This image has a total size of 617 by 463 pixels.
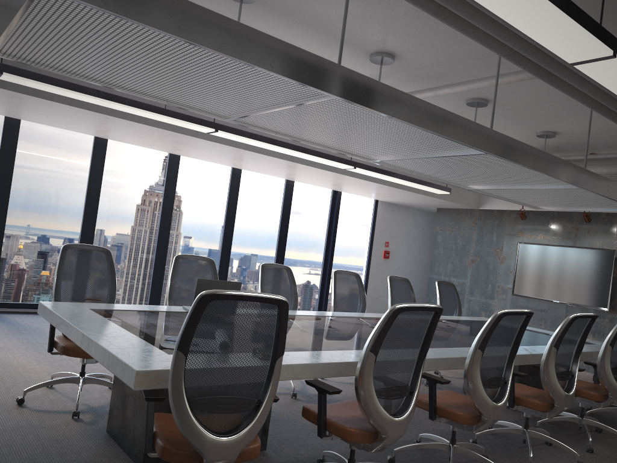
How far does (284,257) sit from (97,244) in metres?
3.38

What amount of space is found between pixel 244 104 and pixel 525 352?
2993mm

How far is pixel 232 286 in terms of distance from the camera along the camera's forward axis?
13.9 feet

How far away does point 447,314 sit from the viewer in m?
7.14

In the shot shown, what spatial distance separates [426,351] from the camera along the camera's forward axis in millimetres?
2959

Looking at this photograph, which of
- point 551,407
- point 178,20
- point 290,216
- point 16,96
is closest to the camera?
point 178,20

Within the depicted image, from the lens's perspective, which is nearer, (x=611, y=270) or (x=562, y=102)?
(x=562, y=102)

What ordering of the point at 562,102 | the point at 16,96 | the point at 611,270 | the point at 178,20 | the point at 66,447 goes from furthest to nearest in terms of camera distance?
the point at 611,270 → the point at 562,102 → the point at 16,96 → the point at 66,447 → the point at 178,20

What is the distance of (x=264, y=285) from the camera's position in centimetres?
534

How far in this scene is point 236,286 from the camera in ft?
13.9

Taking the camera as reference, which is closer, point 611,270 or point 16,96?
point 16,96

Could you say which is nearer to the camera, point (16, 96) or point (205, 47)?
point (205, 47)

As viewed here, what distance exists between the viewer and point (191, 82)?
11.1 ft

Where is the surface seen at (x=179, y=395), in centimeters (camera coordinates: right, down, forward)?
(-53, 67, 219)

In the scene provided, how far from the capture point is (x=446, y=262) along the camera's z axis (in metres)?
10.7

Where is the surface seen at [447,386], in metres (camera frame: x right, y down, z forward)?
(1.60, 1.78, 6.16)

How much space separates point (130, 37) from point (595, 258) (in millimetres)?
7988

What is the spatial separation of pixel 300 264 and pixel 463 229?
10.8 feet

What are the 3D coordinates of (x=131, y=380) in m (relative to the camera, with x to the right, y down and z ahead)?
(-0.78, 0.65, 2.34)

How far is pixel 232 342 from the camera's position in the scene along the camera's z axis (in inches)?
90.7

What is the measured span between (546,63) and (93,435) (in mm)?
3849

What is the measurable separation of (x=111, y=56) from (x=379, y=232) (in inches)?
343

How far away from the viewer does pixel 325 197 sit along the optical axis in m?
10.5
